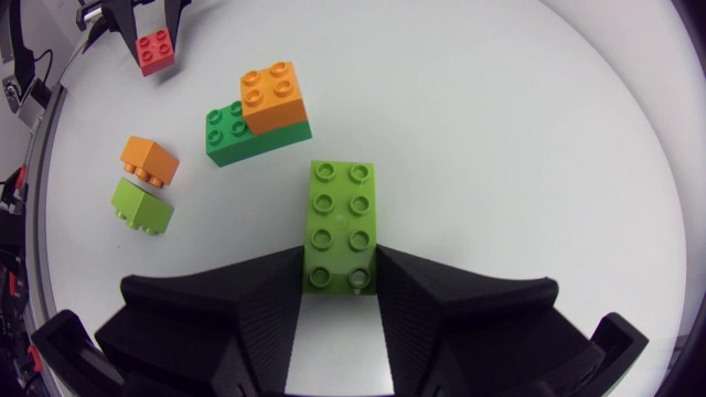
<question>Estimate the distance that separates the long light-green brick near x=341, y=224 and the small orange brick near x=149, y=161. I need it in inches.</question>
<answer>About 5 inches</answer>
